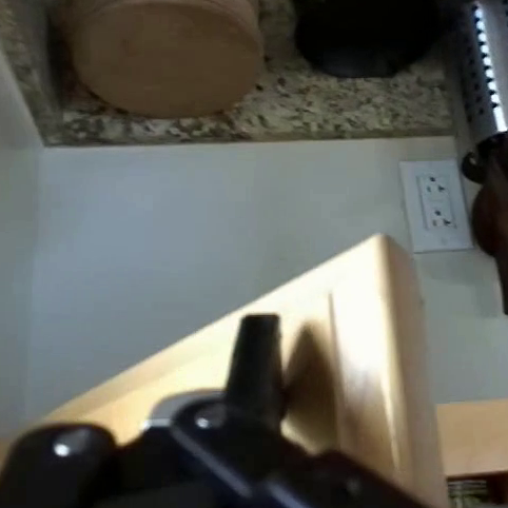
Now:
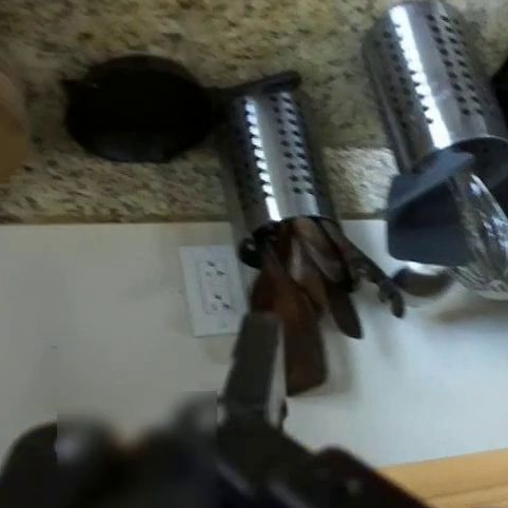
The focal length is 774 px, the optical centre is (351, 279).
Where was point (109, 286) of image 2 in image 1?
[335, 201]
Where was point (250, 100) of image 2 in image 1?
[480, 5]
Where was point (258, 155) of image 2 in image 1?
[486, 63]
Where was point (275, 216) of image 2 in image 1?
[502, 127]
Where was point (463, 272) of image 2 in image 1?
out of view
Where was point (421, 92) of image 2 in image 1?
out of view
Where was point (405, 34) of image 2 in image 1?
out of view
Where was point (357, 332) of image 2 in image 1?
out of view
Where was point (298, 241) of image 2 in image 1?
out of view
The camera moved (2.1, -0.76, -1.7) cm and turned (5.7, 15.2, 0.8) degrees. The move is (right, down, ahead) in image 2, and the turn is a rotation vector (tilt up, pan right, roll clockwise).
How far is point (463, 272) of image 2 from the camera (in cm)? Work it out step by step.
In image 1: out of view, so can't triangulate
Estimated depth ~ 81.2 cm
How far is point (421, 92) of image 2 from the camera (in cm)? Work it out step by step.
In image 1: out of view, so can't triangulate
Estimated depth ~ 79.2 cm
